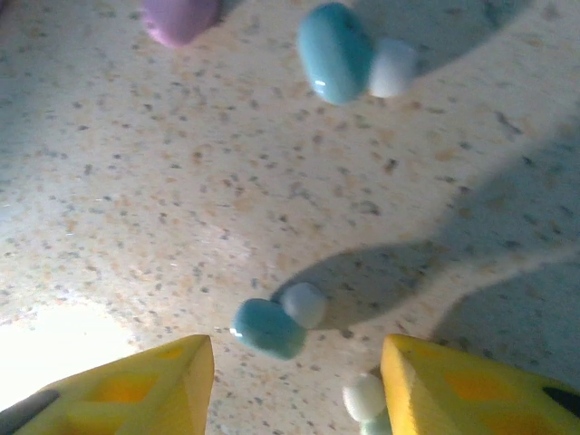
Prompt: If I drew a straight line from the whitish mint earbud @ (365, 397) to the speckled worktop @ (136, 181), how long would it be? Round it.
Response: 10cm.

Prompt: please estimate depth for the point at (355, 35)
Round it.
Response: 7cm.

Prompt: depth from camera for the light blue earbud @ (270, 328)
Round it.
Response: 10cm.

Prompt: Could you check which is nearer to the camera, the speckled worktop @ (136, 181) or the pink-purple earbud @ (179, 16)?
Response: The pink-purple earbud.

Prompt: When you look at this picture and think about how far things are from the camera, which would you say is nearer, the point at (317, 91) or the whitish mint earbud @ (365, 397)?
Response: The point at (317, 91).

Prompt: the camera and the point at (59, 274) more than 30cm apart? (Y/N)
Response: N.

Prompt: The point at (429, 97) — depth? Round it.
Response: 8cm.

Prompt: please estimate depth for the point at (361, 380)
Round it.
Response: 10cm.

